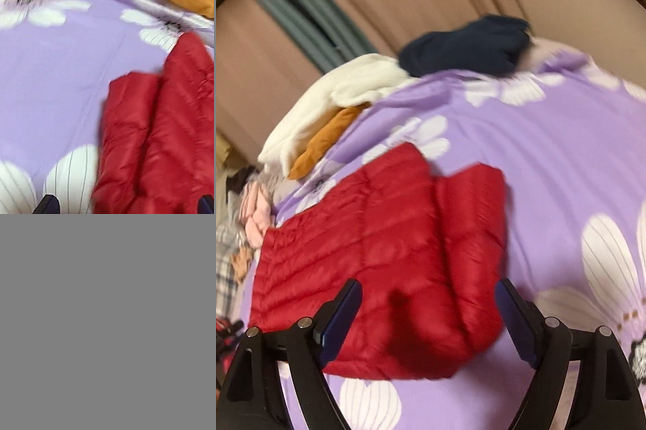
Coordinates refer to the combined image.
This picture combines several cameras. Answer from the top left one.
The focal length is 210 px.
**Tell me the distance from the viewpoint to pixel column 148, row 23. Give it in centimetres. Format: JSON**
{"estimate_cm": 41.9}

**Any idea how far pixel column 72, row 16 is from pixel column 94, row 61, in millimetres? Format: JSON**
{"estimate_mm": 138}

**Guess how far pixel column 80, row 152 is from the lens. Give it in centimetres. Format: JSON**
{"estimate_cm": 20.1}

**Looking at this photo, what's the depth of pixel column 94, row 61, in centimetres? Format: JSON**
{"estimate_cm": 29.7}

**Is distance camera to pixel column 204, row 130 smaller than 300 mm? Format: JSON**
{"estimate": true}

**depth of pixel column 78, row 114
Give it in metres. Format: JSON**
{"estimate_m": 0.231}

